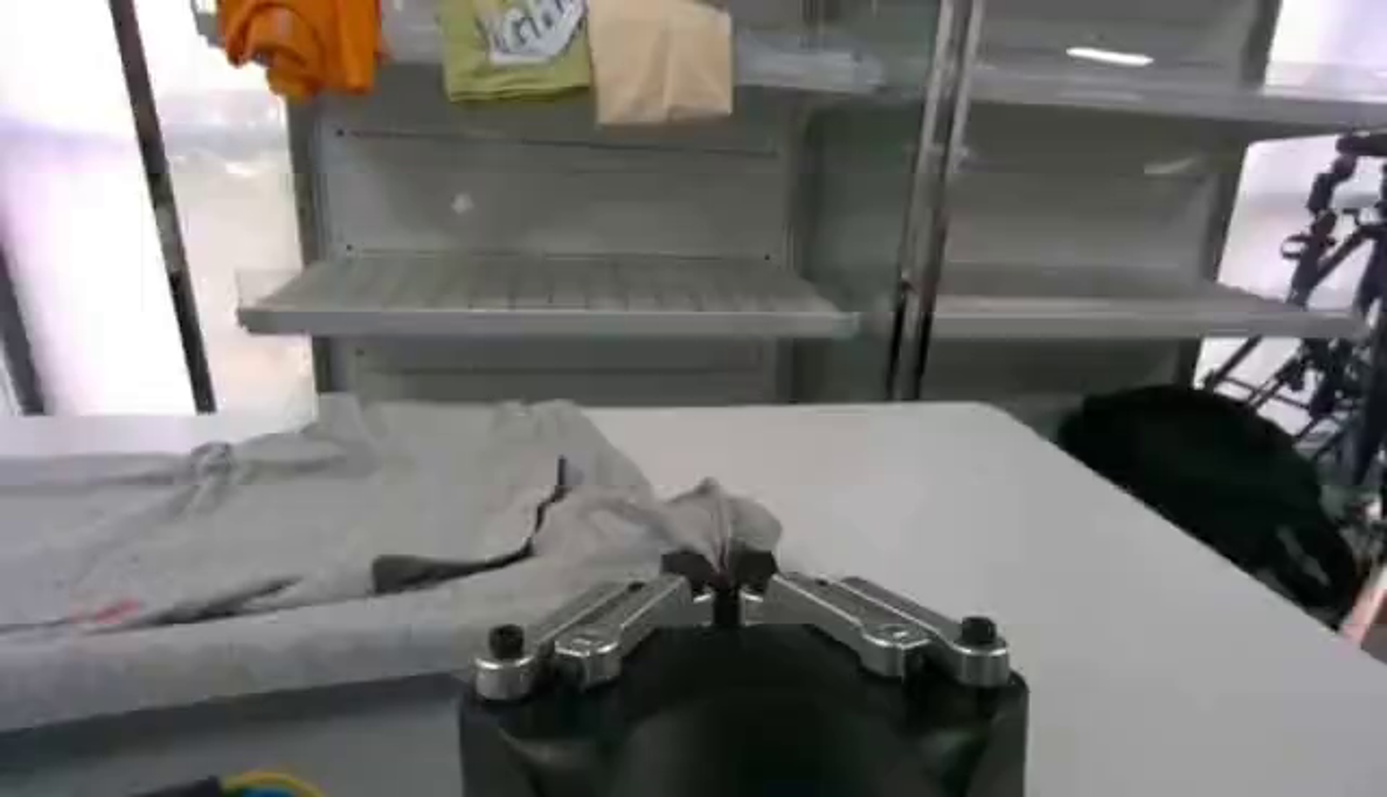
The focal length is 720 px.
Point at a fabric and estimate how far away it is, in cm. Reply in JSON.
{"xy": [512, 40], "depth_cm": 92.7}
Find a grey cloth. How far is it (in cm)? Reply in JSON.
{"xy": [243, 529], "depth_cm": 36.5}
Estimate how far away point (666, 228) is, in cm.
142.0
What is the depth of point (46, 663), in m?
0.250
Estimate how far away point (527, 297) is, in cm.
111.5
